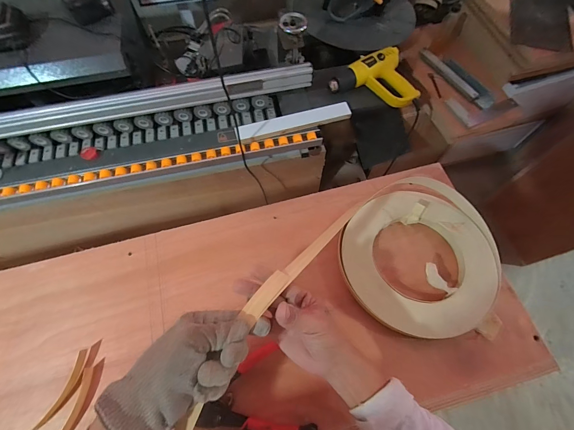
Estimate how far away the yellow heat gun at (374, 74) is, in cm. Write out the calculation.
Edge pixels: (330, 90), (418, 90)
Physical size ≈ 28.9 cm
Size in the image = 418 − 330 = 88 px
Focal length ≈ 290 px
Distance from the camera = focal length × physical size / size in the image = 290 × 28.9 / 88 = 95.2 cm
